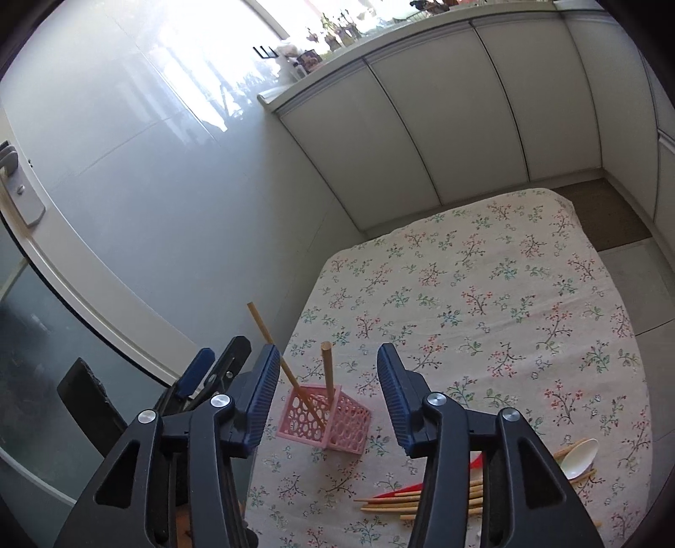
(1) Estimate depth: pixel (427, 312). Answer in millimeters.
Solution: 408 mm
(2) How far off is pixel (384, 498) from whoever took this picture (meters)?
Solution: 0.23 m
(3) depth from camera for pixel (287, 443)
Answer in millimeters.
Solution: 369 mm
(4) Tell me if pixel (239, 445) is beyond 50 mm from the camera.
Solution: Yes
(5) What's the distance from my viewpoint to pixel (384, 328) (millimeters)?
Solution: 437 mm
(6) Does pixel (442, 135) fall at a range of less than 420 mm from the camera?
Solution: No
